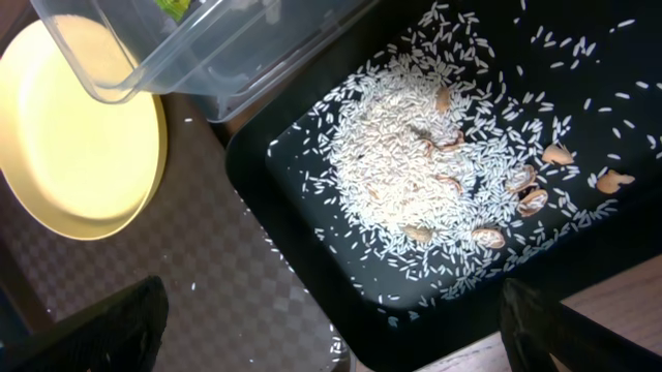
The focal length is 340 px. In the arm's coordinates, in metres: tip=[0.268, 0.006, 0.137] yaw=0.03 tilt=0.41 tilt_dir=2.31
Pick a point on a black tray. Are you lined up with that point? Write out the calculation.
Black tray: at (621, 248)
Where the gripper would land: (385, 211)
Gap right in the picture ≈ 0.129 m
Gap up in the picture ≈ -0.009 m
Picture right, in the arm's axes = (cos(yaw), sin(yaw)) = (cos(0.03), sin(0.03)) = (1.000, 0.030)
Picture up, in the arm's axes = (-sin(yaw), cos(yaw)) = (-0.030, 1.000)
Move = gap right · picture right + gap up · picture up = 0.129 · (1.000, 0.030) + (-0.009) · (-0.030, 1.000) = (0.129, -0.005) m
Target = tip + move = (0.268, 0.006) + (0.129, -0.005) = (0.397, 0.001) m
Distance to move = √(0.129² + (-0.005)²) = 0.129 m
Lined up (within 0.02 m)? 0.129 ≥ 0.02, so no
